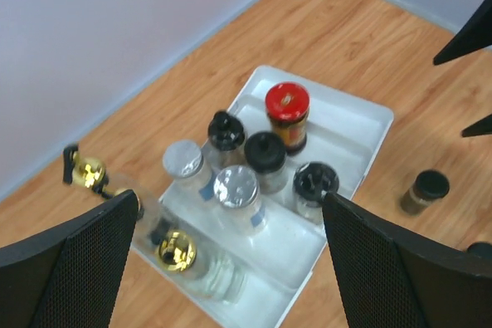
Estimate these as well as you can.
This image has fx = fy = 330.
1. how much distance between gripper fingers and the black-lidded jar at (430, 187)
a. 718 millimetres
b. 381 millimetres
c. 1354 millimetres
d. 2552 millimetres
b.
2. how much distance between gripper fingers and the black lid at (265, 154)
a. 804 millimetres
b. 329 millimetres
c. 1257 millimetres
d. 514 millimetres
b.
